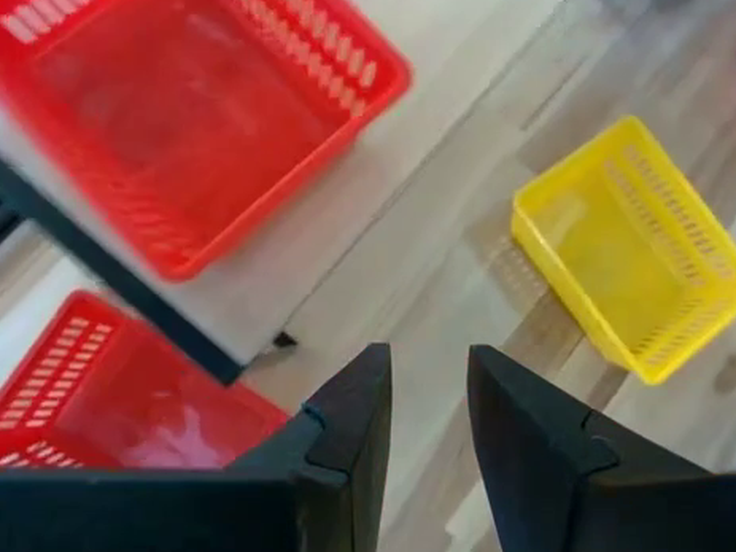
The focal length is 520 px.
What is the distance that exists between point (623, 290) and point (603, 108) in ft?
0.493

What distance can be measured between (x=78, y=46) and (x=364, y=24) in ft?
0.449

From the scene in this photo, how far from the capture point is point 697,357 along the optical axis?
15.12 inches

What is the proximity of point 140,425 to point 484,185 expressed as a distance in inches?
11.81

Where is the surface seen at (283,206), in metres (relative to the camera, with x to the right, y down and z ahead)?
(-0.037, -0.031, 0.232)

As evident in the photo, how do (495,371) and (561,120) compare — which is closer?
(495,371)

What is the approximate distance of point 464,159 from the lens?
398 mm

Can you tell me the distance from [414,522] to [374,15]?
0.317 meters

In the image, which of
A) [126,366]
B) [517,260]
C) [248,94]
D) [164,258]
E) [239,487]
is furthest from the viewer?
[517,260]

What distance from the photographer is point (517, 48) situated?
0.253 metres

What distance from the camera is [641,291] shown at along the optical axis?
38.9 cm

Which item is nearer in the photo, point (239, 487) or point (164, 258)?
point (239, 487)

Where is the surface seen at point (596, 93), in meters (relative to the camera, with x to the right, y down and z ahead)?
(0.189, -0.151, 0.415)

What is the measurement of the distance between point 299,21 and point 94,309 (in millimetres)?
218

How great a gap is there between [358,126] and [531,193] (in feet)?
0.656

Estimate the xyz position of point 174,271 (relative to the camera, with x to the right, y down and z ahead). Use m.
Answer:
(-0.062, -0.001, 0.167)

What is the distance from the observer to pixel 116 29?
0.235 m

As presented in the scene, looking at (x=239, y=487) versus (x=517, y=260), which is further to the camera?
(x=517, y=260)

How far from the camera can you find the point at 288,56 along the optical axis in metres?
0.235

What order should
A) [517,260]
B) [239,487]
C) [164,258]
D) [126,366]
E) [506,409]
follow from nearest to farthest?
[239,487] < [506,409] < [164,258] < [126,366] < [517,260]

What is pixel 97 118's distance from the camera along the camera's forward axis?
229 millimetres

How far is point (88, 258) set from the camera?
0.187 metres

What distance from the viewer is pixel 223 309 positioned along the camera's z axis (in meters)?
0.223
